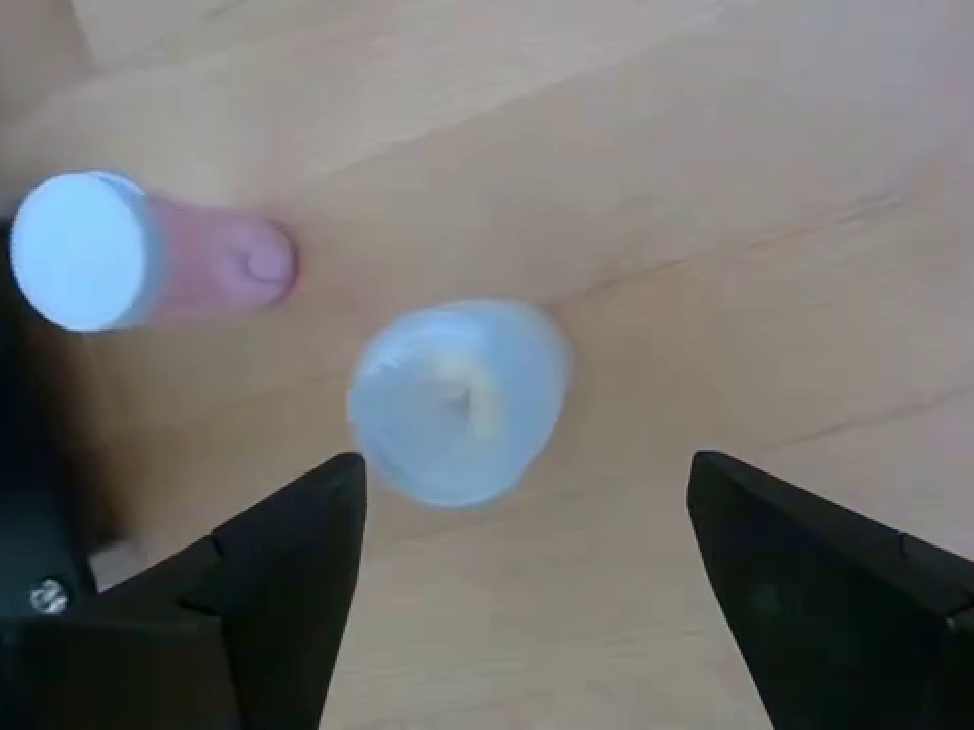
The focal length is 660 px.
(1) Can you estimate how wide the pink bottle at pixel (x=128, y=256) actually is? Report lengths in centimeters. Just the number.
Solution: 2.4
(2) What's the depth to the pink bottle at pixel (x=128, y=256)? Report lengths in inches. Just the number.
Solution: 4.4
